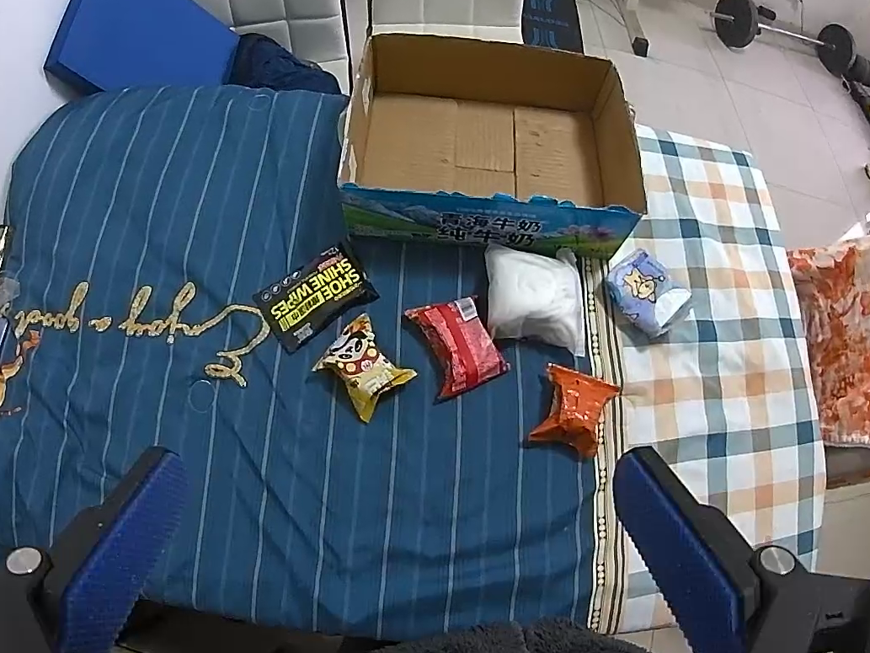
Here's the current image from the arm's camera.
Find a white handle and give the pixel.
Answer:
no white handle in view
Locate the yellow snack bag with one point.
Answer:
[363, 369]
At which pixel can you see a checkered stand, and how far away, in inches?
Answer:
not found
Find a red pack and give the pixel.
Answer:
[457, 348]
